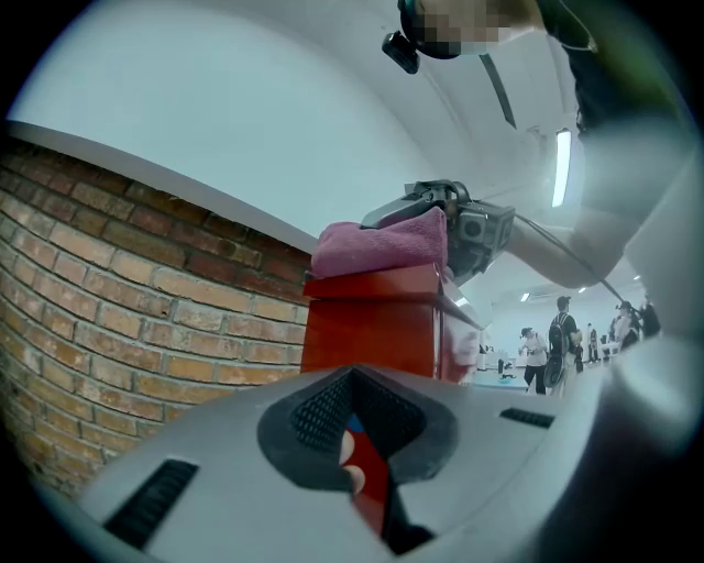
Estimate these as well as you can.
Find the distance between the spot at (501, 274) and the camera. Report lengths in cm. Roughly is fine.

Somewhere near 263 cm.

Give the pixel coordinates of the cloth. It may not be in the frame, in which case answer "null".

(378, 244)

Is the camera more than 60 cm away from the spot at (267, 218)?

no

